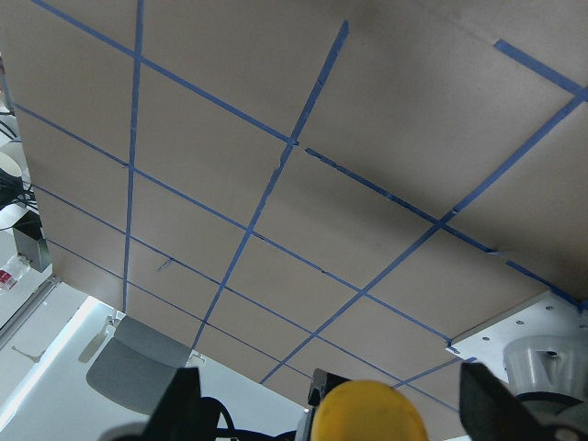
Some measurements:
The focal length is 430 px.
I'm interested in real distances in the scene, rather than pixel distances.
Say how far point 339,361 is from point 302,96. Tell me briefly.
Estimated: 0.711 metres.
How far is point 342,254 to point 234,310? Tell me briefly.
About 0.408 metres, straight-line.
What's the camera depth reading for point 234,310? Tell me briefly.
Close to 1.036 metres.
